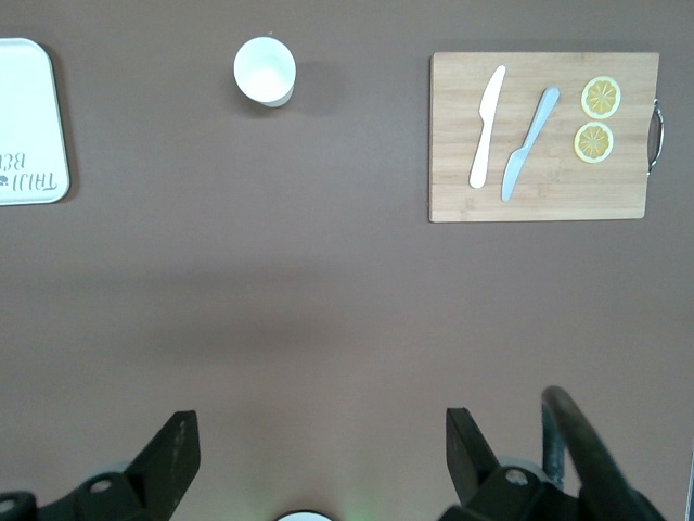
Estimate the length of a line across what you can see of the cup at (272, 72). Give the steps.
Physical size ≈ 7.6 cm
Opposite edges: (234, 72), (295, 72)
Size in the image = 295 - 234 = 61 px
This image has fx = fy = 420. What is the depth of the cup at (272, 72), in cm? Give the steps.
Depth = focal length · physical size / size in the image = 420 · 7.6 / 61 = 52.3 cm
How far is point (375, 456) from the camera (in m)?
0.685
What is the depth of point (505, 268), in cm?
64.9
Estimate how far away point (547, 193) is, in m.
0.626
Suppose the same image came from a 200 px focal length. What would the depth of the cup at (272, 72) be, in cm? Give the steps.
Depth = focal length · physical size / size in the image = 200 · 7.6 / 61 = 24.9 cm
